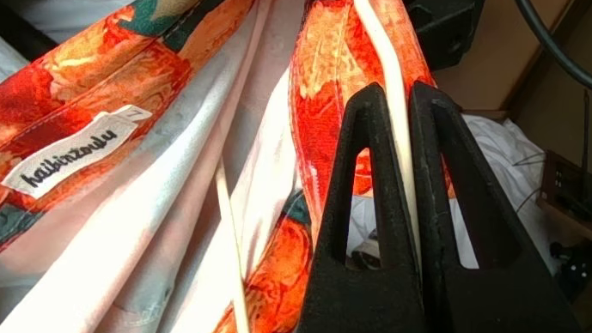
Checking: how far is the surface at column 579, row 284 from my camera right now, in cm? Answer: 125.5 cm
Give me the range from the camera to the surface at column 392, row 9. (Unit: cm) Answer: 13.3 cm
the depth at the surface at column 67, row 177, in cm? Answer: 19.8 cm
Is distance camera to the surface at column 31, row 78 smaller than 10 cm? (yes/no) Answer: no
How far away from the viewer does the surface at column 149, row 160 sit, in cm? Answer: 19.8 cm
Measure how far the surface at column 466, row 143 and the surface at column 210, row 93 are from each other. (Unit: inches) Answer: 4.3 in
